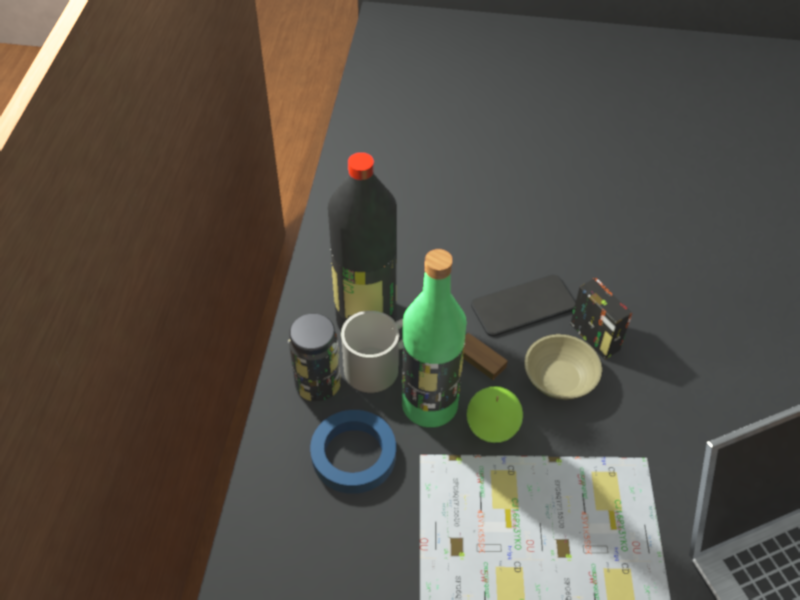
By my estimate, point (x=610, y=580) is 1.1 m from the camera.
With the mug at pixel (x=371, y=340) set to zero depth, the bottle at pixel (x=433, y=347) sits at -0.2 m.
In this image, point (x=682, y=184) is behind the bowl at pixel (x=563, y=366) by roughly 0.2 m.
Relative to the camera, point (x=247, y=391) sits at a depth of 2.2 m.
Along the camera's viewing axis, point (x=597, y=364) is 1.3 m out.
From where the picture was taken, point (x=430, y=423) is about 1.3 m away.
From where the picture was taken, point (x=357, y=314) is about 1.3 m away.
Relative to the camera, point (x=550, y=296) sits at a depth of 1.4 m.
